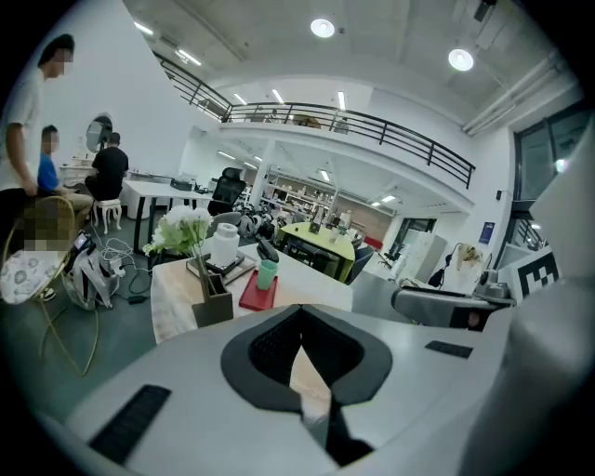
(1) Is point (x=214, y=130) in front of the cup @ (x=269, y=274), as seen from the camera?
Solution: No.
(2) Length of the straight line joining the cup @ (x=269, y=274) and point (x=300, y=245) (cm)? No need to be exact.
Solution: 138
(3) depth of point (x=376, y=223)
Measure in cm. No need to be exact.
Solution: 493
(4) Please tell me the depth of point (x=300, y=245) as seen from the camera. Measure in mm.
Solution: 1825
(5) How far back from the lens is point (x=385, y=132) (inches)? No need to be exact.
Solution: 102
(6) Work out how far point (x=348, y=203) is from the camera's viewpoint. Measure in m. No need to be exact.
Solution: 5.10
